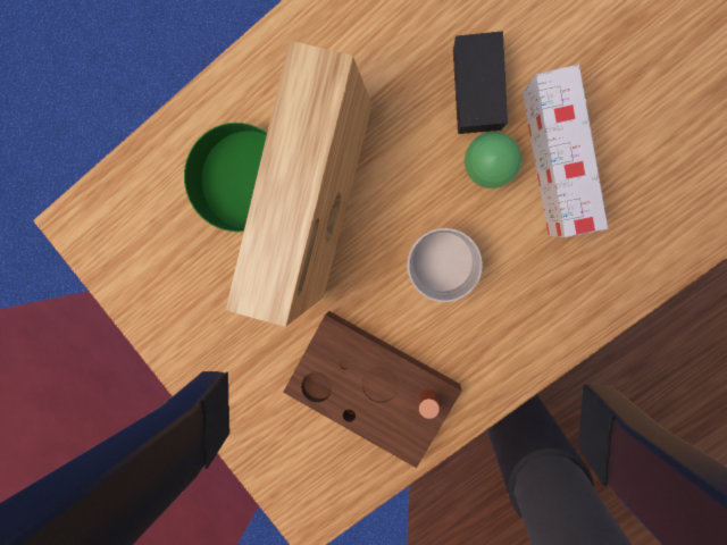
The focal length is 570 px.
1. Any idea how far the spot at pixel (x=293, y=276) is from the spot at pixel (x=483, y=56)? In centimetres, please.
29.1
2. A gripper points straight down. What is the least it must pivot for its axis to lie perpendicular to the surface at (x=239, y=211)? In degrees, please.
0
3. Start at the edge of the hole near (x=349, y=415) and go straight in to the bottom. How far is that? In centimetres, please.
2.5
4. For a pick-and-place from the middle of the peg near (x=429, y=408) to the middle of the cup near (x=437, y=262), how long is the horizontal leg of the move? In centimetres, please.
14.5
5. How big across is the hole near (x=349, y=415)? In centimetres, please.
1.4
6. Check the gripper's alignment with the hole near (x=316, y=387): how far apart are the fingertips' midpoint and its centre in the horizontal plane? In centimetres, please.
16.9
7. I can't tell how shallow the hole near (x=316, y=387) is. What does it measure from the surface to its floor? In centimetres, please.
1.4
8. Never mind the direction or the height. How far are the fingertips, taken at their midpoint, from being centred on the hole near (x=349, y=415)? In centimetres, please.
17.7
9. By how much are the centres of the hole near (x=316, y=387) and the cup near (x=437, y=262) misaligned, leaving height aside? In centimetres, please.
19.0
